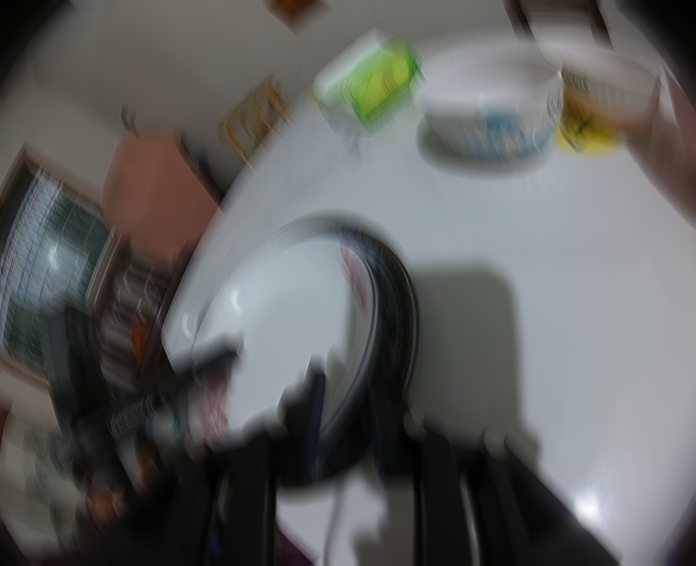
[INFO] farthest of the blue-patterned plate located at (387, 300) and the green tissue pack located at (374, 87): The green tissue pack.
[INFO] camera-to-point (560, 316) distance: 3.9 inches.
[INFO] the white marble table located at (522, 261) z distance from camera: 4.8 inches.
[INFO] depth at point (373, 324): 4.6 inches.
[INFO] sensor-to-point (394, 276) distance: 5.4 inches.
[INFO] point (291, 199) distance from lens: 12.3 inches.
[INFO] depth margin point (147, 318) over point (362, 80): 73.3 inches.
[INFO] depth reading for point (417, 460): 2.5 inches.
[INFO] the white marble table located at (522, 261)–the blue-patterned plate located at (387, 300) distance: 3.1 inches.
